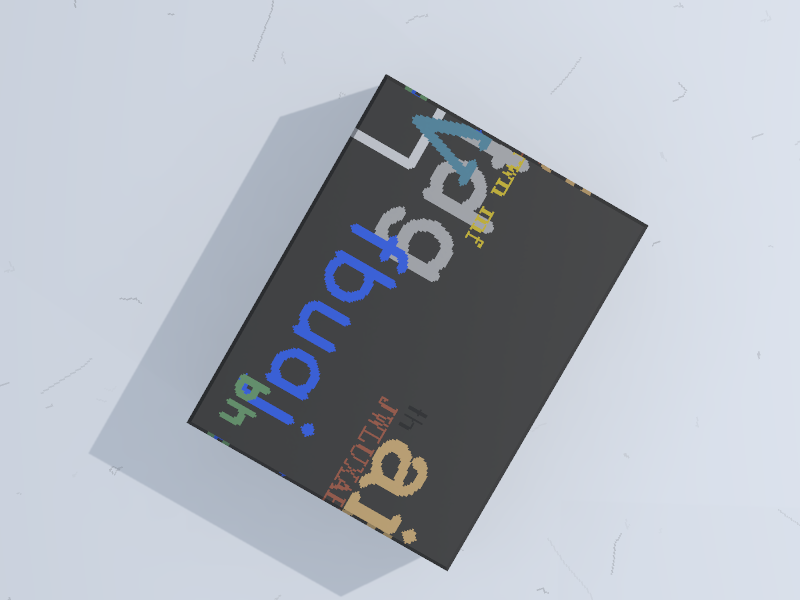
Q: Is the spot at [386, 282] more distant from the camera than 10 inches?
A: Yes.
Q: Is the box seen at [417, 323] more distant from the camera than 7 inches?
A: Yes.
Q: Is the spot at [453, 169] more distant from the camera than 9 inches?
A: Yes.
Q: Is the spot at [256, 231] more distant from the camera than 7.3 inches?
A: Yes.
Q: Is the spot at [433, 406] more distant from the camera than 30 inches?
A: No.
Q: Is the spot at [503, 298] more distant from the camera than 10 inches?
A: Yes.
